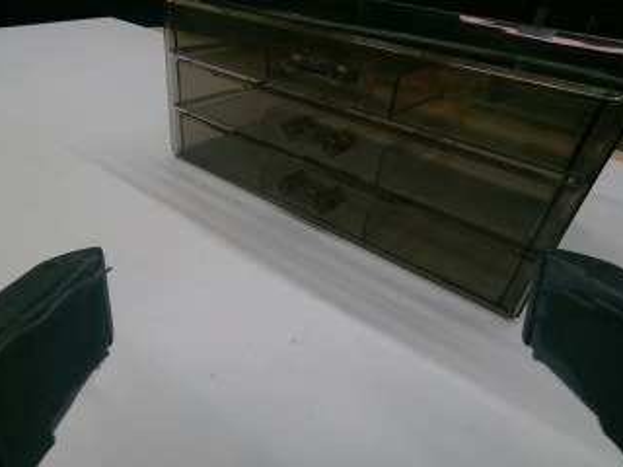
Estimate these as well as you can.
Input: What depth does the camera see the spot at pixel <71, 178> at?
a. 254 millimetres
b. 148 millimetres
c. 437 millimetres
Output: a
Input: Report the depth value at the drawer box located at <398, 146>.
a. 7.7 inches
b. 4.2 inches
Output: a
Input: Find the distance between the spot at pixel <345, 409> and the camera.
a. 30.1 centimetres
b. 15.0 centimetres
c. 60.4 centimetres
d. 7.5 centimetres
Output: b
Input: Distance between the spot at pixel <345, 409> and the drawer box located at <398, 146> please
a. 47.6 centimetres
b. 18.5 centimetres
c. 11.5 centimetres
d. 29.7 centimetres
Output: c
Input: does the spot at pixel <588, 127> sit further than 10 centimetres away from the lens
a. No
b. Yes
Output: b
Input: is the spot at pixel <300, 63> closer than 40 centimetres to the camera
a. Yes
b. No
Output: a
